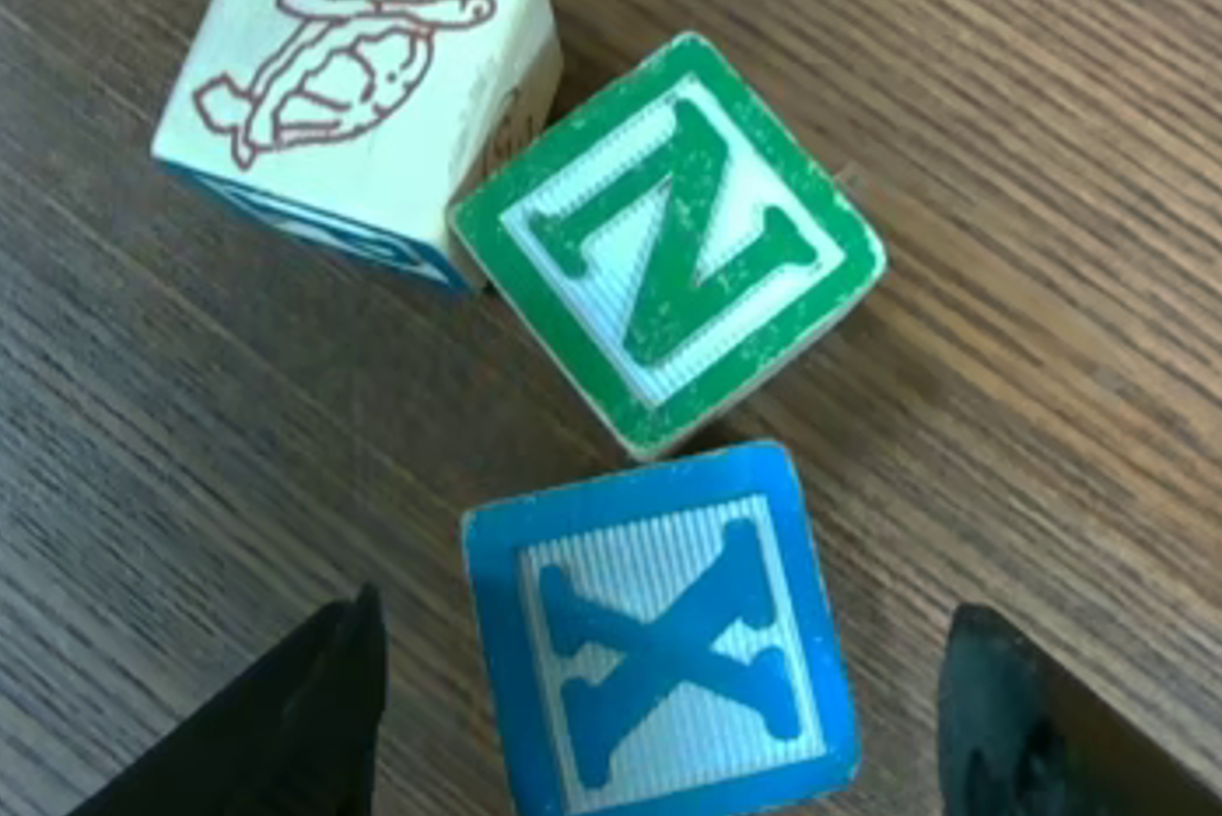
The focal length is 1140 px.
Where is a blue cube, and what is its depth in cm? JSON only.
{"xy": [677, 716], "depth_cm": 9.6}
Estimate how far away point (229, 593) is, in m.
0.128
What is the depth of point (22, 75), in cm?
14.1
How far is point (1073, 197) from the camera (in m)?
0.136
